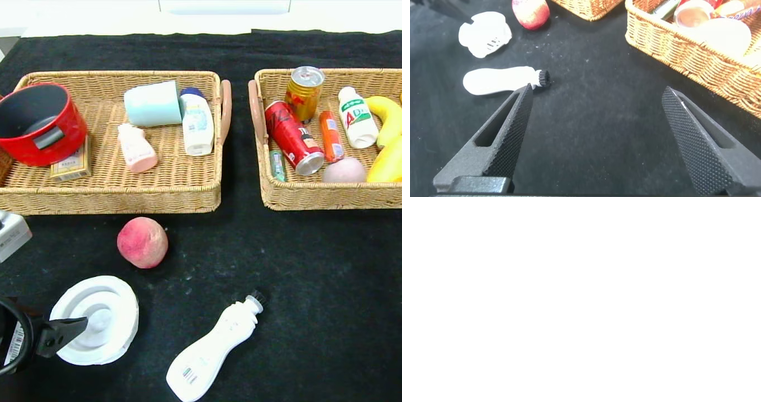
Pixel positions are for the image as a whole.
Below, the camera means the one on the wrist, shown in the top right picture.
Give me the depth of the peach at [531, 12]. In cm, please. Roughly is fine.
34 cm
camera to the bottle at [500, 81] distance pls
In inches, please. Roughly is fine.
12 in
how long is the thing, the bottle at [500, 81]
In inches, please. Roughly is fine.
6 in
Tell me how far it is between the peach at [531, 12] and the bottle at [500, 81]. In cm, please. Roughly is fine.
15 cm
